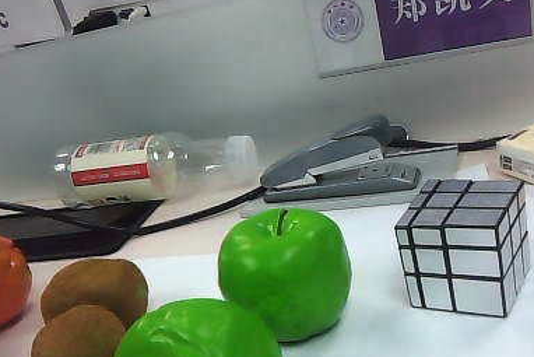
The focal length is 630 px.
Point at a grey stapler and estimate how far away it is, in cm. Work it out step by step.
Position in the image: (348, 163)
Edge pixels: (336, 132), (343, 195)
Size in pixels = √((343 − 336)² + (195 − 132)²) = 63 px
Actual size ≈ 5.2 cm
Depth = focal length × actual size / size in pixels = 630 × 5.2 / 63 = 52.0 cm
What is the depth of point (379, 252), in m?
0.446
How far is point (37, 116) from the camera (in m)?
0.678
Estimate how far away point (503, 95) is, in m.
0.540
